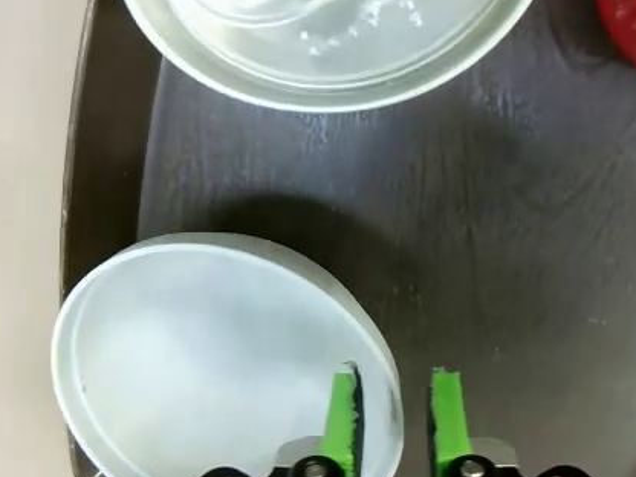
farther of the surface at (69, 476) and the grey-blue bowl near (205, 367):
surface at (69, 476)
